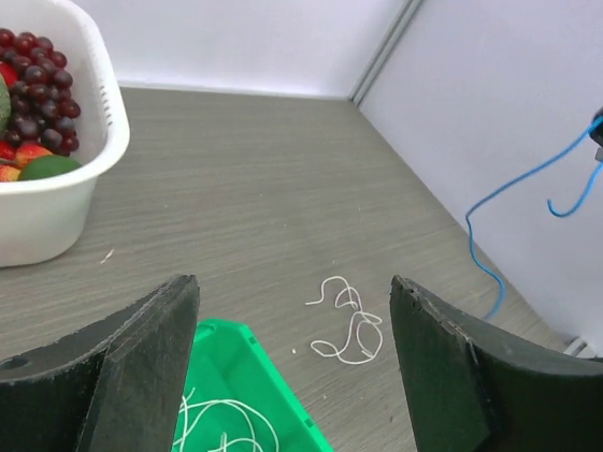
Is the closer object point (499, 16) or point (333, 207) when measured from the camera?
point (333, 207)

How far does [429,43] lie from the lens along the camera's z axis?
0.917 m

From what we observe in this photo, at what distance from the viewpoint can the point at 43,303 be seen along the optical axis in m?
0.407

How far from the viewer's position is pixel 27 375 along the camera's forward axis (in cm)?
6.3

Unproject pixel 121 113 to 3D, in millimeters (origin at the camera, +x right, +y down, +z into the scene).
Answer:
(-176, -111, 415)

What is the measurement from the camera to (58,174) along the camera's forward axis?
0.387 metres

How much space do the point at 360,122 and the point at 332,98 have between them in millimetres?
96

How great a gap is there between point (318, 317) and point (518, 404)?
1.608ft

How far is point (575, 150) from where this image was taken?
73.8 centimetres

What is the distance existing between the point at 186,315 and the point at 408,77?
95.3 centimetres

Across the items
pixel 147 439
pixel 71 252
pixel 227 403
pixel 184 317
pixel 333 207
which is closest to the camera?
pixel 147 439

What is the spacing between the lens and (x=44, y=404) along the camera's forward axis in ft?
0.193

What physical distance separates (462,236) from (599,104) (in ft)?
1.044

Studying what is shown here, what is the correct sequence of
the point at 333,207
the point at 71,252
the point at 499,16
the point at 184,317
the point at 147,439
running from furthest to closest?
the point at 499,16 → the point at 333,207 → the point at 71,252 → the point at 184,317 → the point at 147,439

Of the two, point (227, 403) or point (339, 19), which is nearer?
point (227, 403)

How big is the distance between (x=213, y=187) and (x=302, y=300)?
214mm

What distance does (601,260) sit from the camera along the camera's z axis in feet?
2.399

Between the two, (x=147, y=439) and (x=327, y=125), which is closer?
(x=147, y=439)

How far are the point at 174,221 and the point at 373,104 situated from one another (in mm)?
676

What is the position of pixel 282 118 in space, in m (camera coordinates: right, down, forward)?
(-0.038, -0.213, 0.843)

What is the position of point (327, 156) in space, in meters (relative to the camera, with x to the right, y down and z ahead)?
(0.050, -0.135, 0.821)

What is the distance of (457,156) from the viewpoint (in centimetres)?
90.1

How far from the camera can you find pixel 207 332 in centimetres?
41.3
